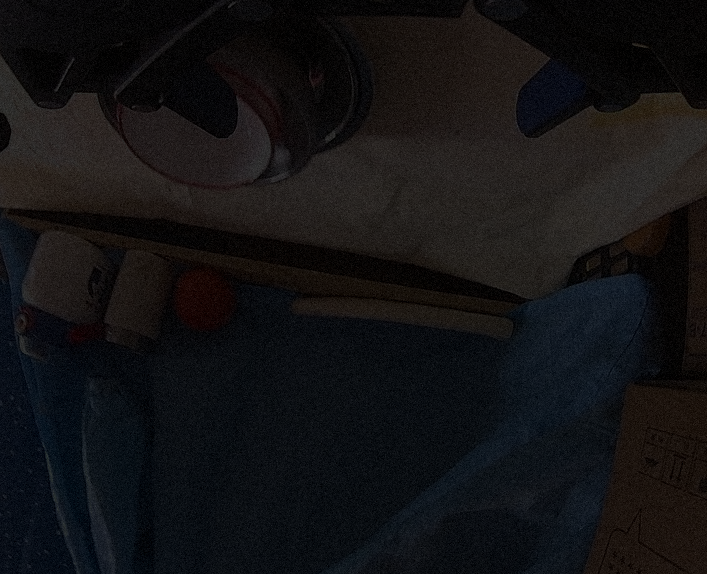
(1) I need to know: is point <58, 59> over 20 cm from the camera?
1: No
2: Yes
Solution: 1: No
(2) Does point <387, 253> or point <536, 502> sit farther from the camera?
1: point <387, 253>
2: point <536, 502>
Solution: 1: point <387, 253>
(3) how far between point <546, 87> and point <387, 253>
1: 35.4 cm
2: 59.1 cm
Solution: 1: 35.4 cm
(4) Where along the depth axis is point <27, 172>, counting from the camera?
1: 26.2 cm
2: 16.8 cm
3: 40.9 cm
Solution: 3: 40.9 cm
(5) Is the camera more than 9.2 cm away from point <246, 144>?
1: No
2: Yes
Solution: 2: Yes
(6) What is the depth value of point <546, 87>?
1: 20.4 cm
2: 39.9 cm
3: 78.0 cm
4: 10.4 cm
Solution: 4: 10.4 cm
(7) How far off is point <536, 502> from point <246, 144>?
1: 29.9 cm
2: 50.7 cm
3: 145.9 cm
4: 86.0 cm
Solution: 1: 29.9 cm
